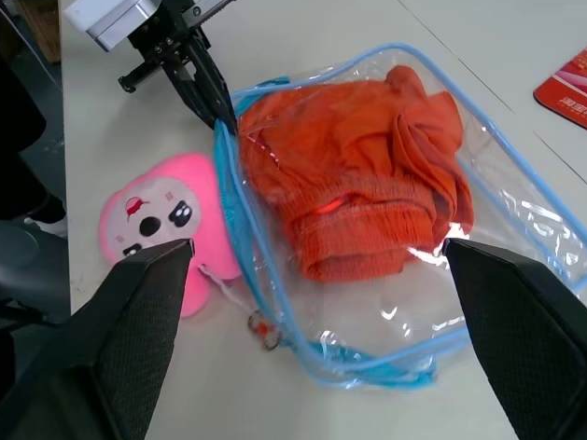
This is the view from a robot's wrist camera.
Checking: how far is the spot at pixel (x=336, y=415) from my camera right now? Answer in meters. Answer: The spot at pixel (x=336, y=415) sits about 0.21 m away.
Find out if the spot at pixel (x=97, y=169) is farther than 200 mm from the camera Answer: yes
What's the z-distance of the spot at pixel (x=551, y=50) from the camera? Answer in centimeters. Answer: It's about 40 cm away.
